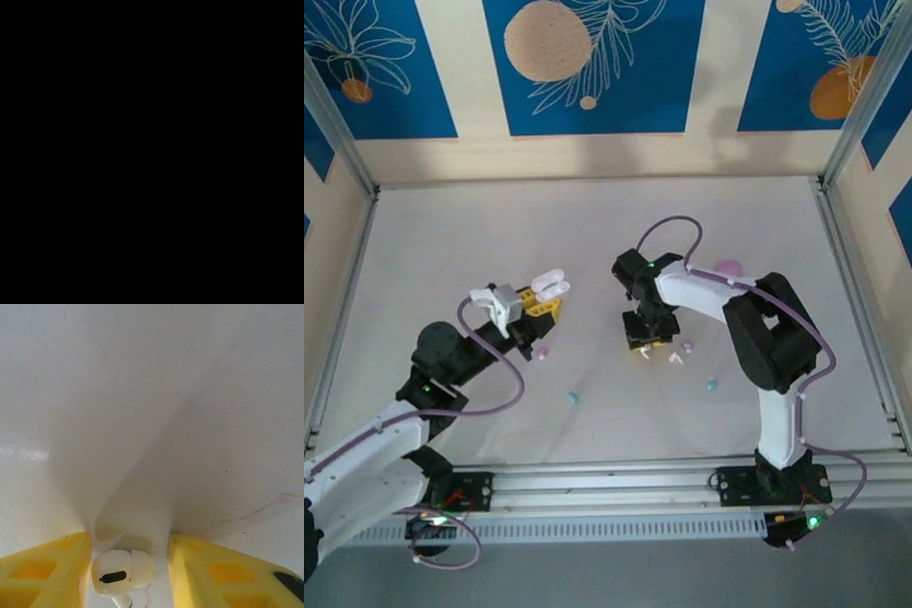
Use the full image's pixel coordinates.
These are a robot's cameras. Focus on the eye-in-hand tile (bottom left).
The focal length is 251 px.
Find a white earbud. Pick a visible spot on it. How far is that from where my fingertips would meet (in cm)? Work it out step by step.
Where the fingertips would meet: pixel (130, 544), depth ≈ 9.4 cm
White earbud: pixel (122, 572), depth ≈ 8.4 cm
Forward = object depth − fingertip depth = 8.4 − 9.4 = -1.0 cm
Right of the fingertips ≈ -0.3 cm
Down from the fingertips ≈ 0.6 cm
Straight-line distance = √(forward² + right² + down²) = √((-1.0)² + (-0.3)² + 0.6²) = 1.2 cm
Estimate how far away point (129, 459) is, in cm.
7.6
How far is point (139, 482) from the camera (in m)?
0.080
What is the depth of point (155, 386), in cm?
6.6
